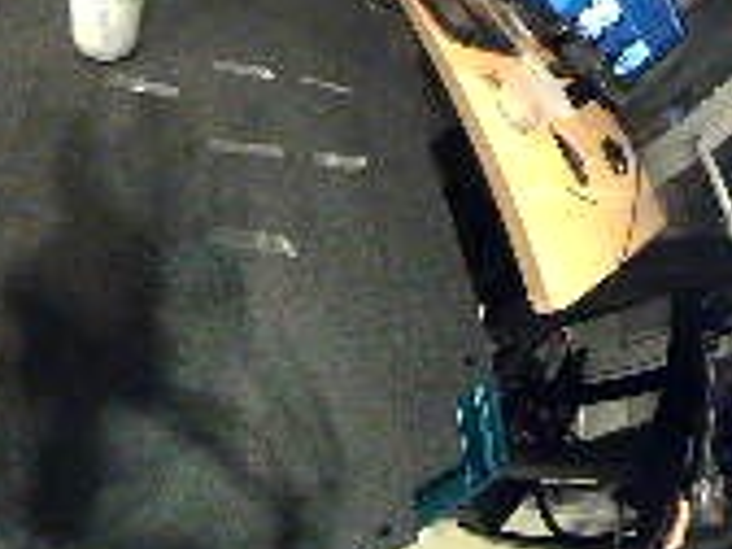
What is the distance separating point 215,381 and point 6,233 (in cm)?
12.7

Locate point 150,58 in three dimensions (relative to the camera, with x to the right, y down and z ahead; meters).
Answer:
(-0.146, -0.137, 0.155)

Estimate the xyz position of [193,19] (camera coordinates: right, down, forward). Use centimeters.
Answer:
(-13.4, -19.4, 17.9)

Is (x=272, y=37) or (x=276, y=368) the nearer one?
(x=276, y=368)

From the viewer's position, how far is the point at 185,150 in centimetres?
16.3

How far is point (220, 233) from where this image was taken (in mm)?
169

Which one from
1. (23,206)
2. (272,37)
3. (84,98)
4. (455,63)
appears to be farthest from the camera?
(455,63)

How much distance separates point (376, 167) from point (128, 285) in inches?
7.47

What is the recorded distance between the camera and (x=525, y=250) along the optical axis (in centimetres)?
38.0

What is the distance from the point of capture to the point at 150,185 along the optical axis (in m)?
0.149

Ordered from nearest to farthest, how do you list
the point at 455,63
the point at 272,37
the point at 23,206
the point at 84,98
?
the point at 23,206 → the point at 84,98 → the point at 272,37 → the point at 455,63

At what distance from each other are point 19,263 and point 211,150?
0.413 ft

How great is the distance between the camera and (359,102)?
0.256m

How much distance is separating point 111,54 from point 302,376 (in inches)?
8.98

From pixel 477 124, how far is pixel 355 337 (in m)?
0.333

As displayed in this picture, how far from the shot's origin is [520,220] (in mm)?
377

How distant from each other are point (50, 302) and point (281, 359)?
0.385ft

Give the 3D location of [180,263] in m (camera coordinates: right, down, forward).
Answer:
(-0.093, 0.000, 0.154)

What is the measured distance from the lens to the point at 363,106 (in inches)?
10.18

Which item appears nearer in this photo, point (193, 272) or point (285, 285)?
point (193, 272)

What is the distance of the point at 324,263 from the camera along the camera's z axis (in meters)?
0.203

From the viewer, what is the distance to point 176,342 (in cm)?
14.7

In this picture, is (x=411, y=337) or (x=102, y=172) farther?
(x=411, y=337)
